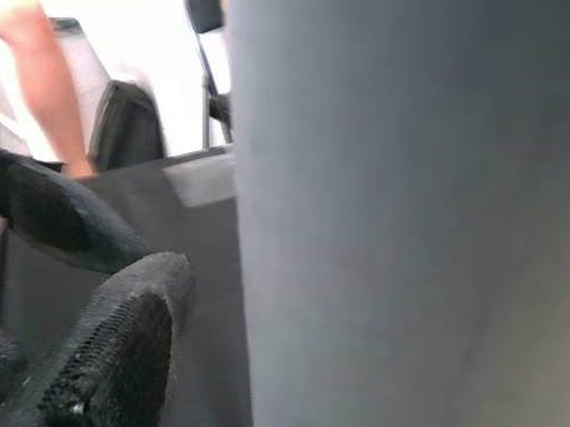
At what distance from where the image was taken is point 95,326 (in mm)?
65

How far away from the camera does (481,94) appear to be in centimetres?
4.2

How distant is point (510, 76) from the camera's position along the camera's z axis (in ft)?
0.14

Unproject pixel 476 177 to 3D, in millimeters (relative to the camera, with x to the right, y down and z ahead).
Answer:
(19, -4, 45)

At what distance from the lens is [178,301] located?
8.1cm

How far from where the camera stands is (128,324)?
2.62 inches

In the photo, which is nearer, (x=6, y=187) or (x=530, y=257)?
(x=530, y=257)

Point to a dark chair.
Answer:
[207,1]

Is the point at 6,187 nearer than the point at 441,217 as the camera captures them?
No

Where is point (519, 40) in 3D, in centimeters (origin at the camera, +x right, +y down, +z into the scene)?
(2.1, -1.5, 4.0)

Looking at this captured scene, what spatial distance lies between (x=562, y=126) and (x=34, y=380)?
6.8cm

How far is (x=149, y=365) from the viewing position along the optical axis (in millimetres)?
72

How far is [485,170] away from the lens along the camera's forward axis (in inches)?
1.78

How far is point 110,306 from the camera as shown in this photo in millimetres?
69

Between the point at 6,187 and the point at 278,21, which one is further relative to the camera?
the point at 6,187

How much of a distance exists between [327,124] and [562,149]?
2.3 cm

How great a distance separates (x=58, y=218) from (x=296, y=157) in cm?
13.8
